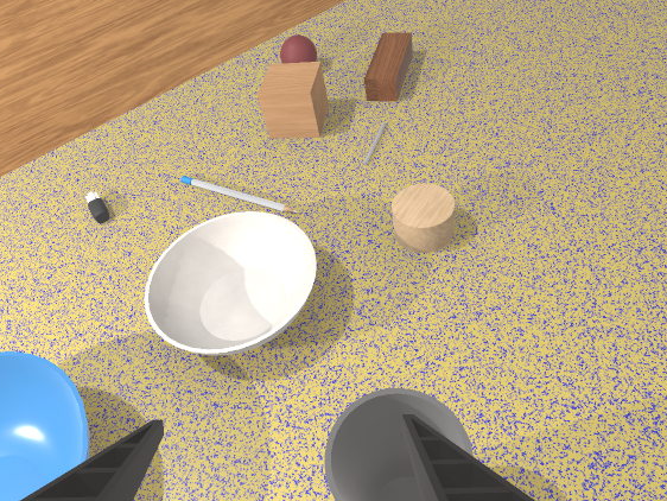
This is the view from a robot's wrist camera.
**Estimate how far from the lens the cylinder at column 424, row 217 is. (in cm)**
It's roughly 42.4 centimetres from the lens.

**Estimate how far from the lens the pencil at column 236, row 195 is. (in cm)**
It's roughly 51.2 centimetres from the lens.

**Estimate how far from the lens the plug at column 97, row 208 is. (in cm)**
It's roughly 51.8 centimetres from the lens.

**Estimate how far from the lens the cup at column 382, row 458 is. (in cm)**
It's roughly 30.7 centimetres from the lens.

